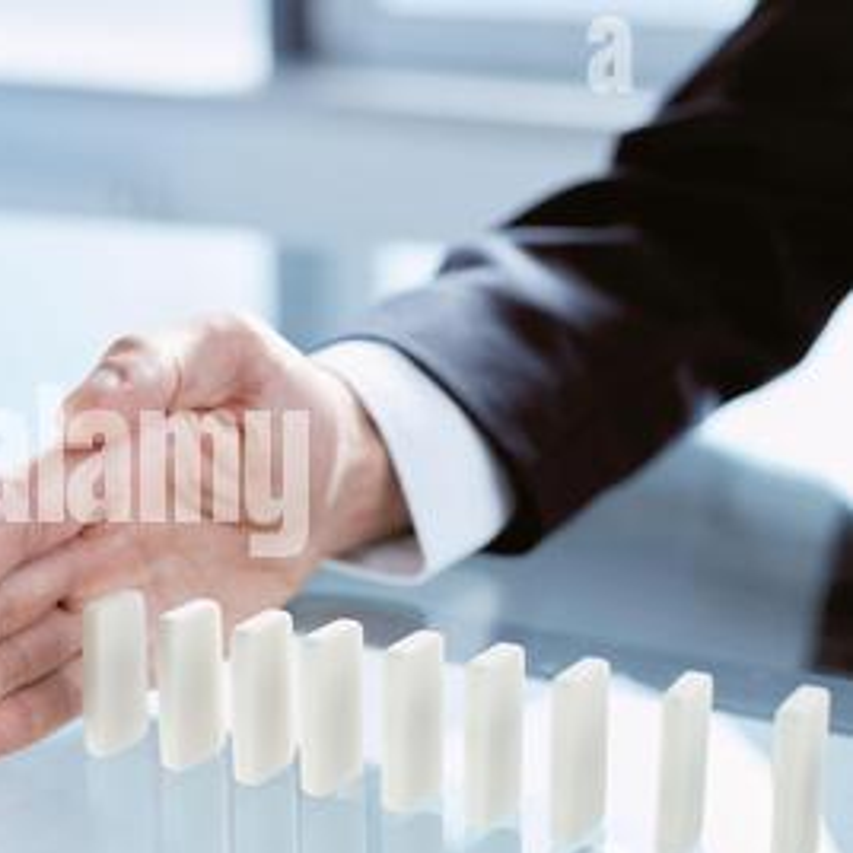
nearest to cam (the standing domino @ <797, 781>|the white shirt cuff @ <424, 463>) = the standing domino
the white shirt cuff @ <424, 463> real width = 7.6 cm
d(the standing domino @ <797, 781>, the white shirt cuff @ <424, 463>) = 30.1 cm
